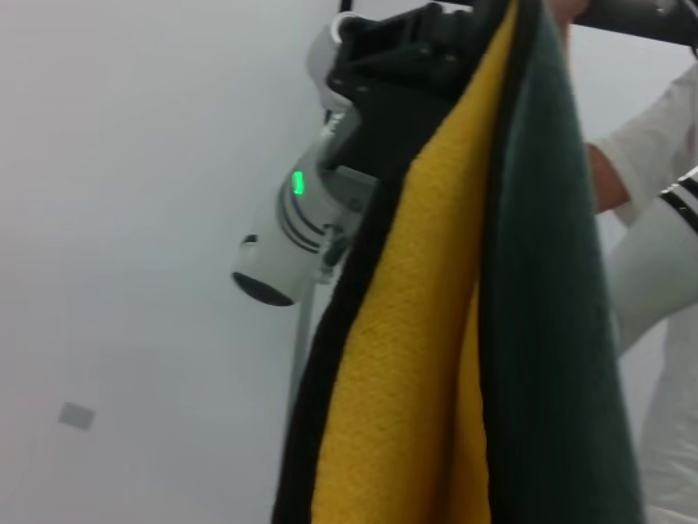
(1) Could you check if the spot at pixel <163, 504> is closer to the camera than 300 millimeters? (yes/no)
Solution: No.
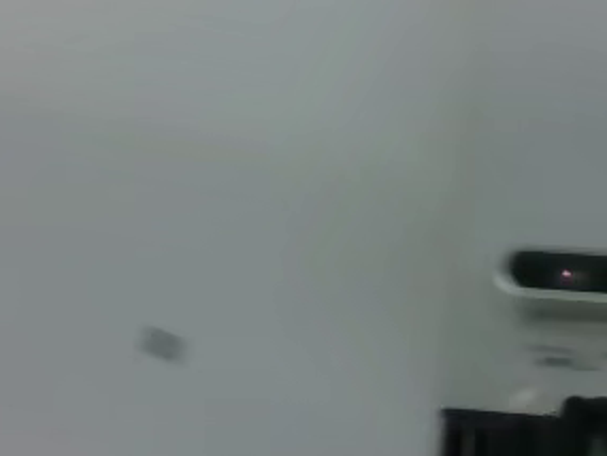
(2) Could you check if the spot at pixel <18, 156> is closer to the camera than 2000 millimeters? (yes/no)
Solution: Yes.
